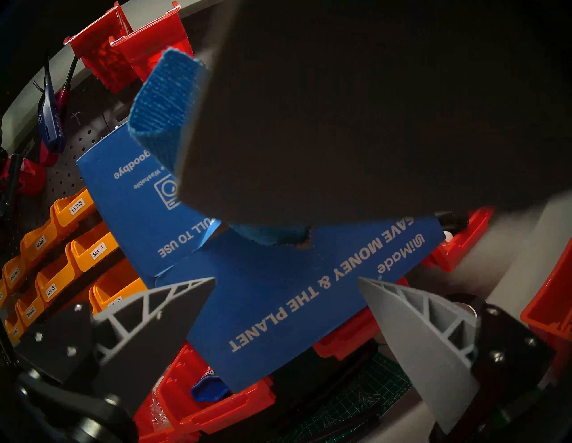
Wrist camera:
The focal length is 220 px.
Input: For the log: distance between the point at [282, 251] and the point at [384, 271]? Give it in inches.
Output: The direct distance between the point at [282, 251] and the point at [384, 271] works out to 2.7in.
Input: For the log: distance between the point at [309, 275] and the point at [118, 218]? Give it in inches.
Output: The direct distance between the point at [309, 275] and the point at [118, 218] works out to 4.6in.
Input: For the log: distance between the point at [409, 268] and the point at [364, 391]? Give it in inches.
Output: The direct distance between the point at [409, 268] and the point at [364, 391] works out to 7.7in.
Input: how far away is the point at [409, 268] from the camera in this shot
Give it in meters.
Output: The depth of the point at [409, 268] is 0.140m.
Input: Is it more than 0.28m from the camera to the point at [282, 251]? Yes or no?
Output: No.
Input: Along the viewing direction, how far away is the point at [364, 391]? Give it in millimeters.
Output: In this image, the depth of the point at [364, 391] is roughly 231mm.
